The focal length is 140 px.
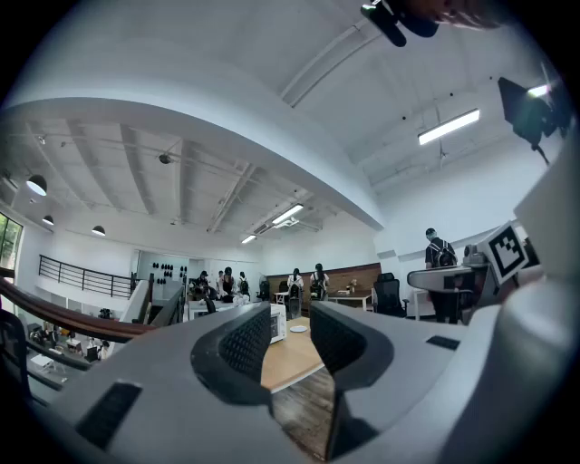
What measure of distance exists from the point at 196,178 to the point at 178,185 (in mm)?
535

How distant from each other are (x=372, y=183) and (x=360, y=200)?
4.540 ft

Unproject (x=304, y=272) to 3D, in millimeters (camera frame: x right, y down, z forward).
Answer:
(589, 1402, 4841)

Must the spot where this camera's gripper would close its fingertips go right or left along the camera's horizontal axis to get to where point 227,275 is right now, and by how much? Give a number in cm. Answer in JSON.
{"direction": "left", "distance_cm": 150.6}

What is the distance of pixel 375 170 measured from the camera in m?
2.71

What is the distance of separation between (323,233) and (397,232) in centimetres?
226.5

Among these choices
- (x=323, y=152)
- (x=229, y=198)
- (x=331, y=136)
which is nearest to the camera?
(x=323, y=152)

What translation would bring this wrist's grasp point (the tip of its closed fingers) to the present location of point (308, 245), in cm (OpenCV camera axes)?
(71.4, 35.9, 481.9)

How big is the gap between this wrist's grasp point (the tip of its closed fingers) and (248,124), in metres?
1.26

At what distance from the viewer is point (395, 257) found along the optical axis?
8.645ft

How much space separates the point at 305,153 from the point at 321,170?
25.1 cm

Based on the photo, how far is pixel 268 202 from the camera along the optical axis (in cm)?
407.8

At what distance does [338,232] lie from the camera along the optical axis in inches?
160.73

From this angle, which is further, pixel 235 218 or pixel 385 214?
pixel 235 218

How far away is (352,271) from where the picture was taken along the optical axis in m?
3.57

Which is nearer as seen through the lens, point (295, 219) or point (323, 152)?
point (323, 152)

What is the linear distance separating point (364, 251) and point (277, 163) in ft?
10.90

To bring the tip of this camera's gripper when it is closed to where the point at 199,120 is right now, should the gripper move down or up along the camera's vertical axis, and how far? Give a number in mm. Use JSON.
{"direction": "up", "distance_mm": 789}

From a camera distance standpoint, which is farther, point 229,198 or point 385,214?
point 229,198

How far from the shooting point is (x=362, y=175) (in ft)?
8.62

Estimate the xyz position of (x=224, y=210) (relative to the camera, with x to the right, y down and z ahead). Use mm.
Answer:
(-2075, -748, 4131)

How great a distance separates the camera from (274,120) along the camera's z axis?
112.9 centimetres

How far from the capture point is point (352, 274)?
3.54m

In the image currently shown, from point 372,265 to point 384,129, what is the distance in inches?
120.97

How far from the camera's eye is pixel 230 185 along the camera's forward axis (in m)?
3.35

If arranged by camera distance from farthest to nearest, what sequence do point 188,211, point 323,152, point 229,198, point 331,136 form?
point 188,211, point 229,198, point 331,136, point 323,152

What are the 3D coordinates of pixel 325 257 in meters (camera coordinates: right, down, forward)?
(1.197, 0.777, 4.295)
